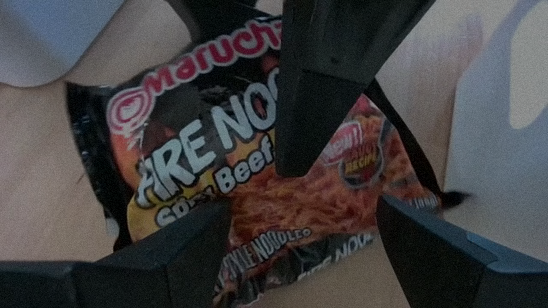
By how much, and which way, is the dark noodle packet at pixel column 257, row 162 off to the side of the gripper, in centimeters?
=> 1.7 centimetres left
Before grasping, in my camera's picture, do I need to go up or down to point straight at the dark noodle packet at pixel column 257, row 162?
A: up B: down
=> A
